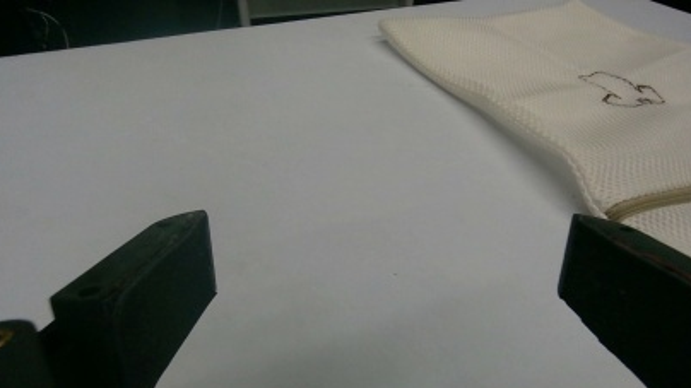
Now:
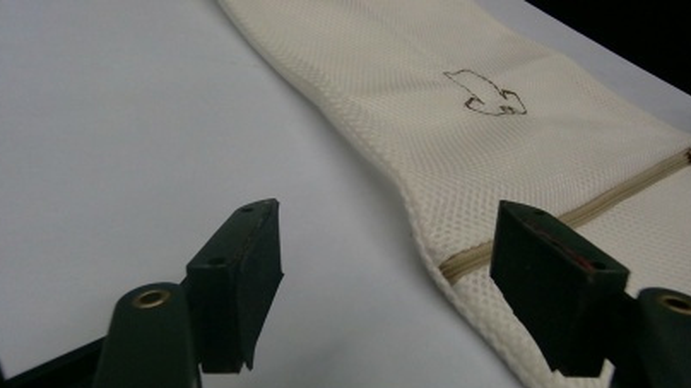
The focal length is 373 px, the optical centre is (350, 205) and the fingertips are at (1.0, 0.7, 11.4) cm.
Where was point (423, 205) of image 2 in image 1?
[588, 170]
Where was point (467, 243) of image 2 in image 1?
[627, 195]
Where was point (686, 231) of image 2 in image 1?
out of view
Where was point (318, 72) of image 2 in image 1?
[482, 85]
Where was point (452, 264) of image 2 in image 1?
[616, 209]
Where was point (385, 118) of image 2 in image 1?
[542, 114]
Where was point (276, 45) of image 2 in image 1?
[441, 69]
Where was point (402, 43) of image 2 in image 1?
[536, 55]
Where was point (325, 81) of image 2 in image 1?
[489, 90]
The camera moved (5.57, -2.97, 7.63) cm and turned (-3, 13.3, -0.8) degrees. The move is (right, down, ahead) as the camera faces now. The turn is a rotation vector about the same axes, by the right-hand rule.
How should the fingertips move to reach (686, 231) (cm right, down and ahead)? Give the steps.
Match in image 1: out of view, so can't triangulate
Estimated depth ~ 24.5 cm
Right of the camera ~ 22.3 cm
Down from the camera ~ 1.7 cm
From the fingertips = (right, down, depth) - fingertips = (22.3, 1.7, 24.5) - (1.0, 0.7, 11.4) = (21.3, 1.0, 13.1) cm
Would closing now pinch that exact spot? no
